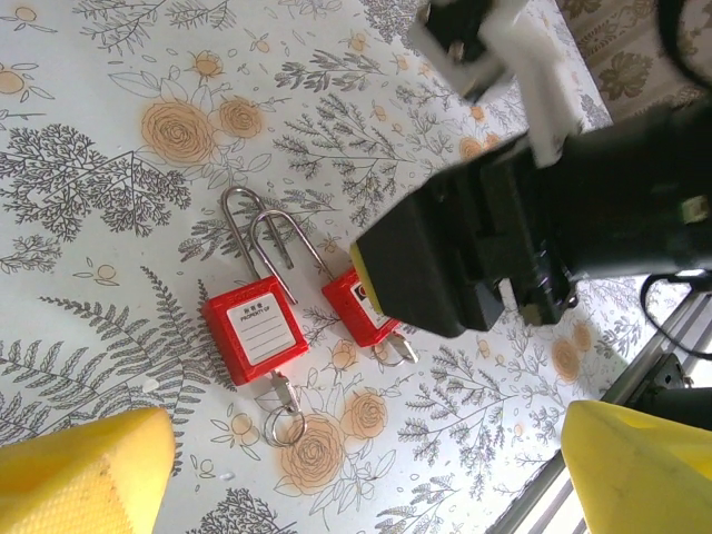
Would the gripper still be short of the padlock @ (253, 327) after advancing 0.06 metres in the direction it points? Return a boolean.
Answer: True
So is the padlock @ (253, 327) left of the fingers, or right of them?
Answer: Left, that's it.
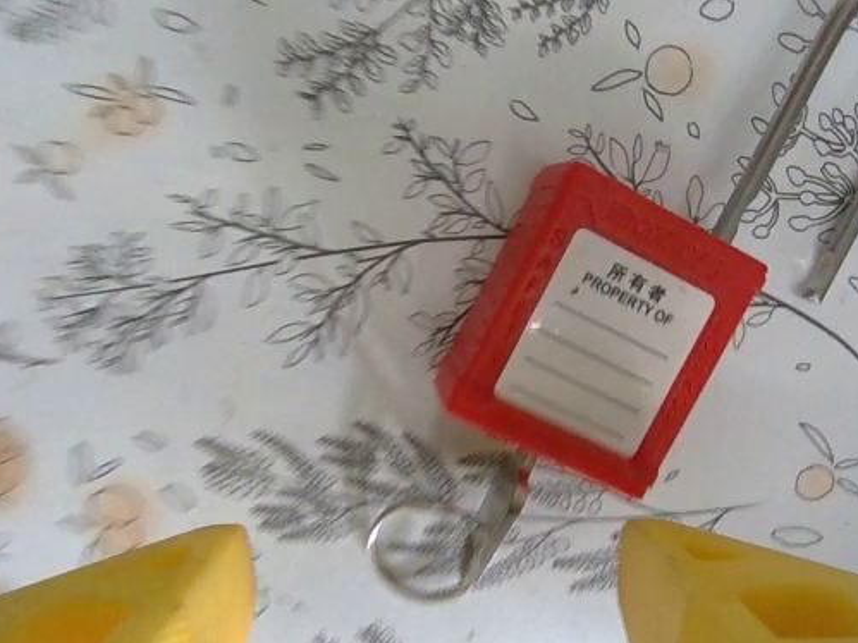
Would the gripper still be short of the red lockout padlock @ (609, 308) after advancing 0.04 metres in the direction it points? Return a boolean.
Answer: False
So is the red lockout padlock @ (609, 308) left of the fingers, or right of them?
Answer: Right, that's it.
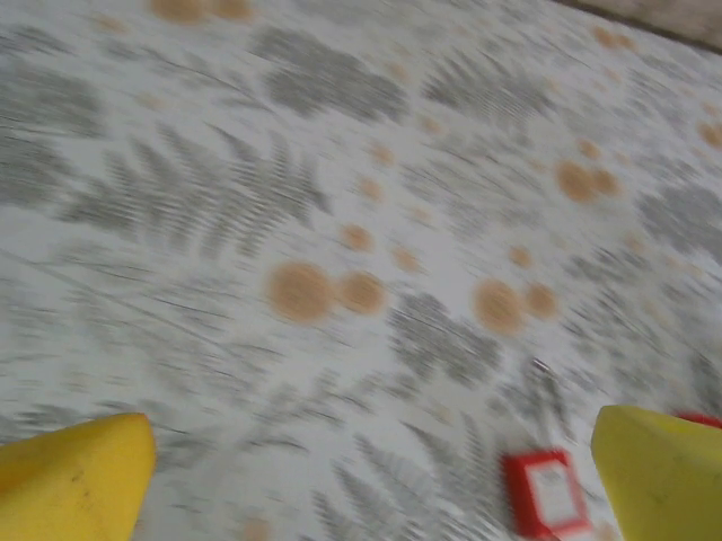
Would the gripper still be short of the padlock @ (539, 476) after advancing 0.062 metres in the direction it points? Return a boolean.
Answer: True
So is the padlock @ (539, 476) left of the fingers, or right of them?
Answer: Right, that's it.
